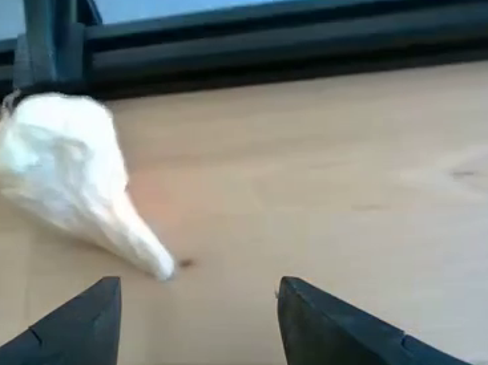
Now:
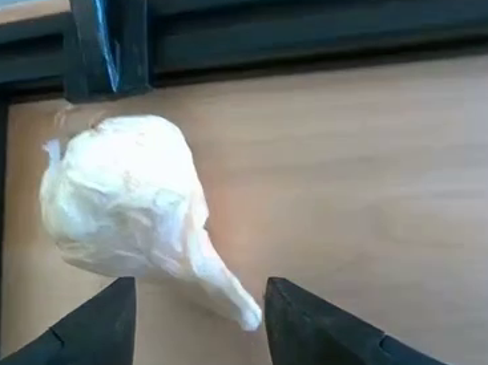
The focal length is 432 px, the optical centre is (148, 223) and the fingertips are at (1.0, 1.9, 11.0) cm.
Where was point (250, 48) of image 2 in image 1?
[164, 62]
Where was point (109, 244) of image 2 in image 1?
[46, 178]
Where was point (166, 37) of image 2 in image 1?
[99, 53]
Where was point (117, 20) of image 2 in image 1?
[61, 37]
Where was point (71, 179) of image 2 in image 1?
[19, 123]
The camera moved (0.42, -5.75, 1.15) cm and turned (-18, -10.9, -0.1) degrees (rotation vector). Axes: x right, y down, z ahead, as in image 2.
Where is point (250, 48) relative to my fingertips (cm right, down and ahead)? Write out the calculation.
In image 1: (164, 62)
Lens distortion: small
Corrected for the turn = (164, 62) rotated by (18, 10.9, 0.1) degrees = (261, -128)
Disparity in y = -128 - 48 = -176 px
Pixels from centre = -128 - 223 = -351 px
Depth = (focal length * move down - pixels from centre * move ahead) / disparity = (432 * (-5.75) - (-351) * 1.15) / (-176) = (-2484 - (-403.65)) / (-176) = -2080.35 / (-176) = 11.8 cm
Right of the camera = (x - centre x) * depth / focal length = (250 - 148) * 11.8 / 432 = 2.8 cm
Down from the camera = (y - centre y) * depth / focal length = (48 - 223) * 11.8 / 432 = -4.8 cm
From the fingertips = (right, down, depth) - fingertips = (2.8, -4.8, 11.8) - (1.0, 1.9, 11.0) = (1.8, -6.7, 0.8) cm
Between the fingers? no
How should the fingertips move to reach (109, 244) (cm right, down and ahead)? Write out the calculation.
In image 1: (46, 178)
Lens distortion: small
Corrected for the turn = (46, 178) rotated by (18, 10.9, 0.1) degrees = (126, 34)
Disparity in y = 34 - 244 = -210 px
Pixels from centre = 34 - 223 = -189 px
Depth = (focal length * move down - pixels from centre * move ahead) / disparity = (432 * (-5.75) - (-189) * 1.15) / (-210) = (-2484 - (-217.35)) / (-210) = -2266.65 / (-210) = 10.8 cm
Right of the camera = (x - centre x) * depth / focal length = (109 - 148) * 10.8 / 432 = -1.0 cm
Down from the camera = (y - centre y) * depth / focal length = (244 - 223) * 10.8 / 432 = 0.5 cm
From the fingertips = (right, down, depth) - fingertips = (-1.0, 0.5, 10.8) - (1.0, 1.9, 11.0) = (-2.0, -1.4, -0.2) cm
Between the fingers? maybe
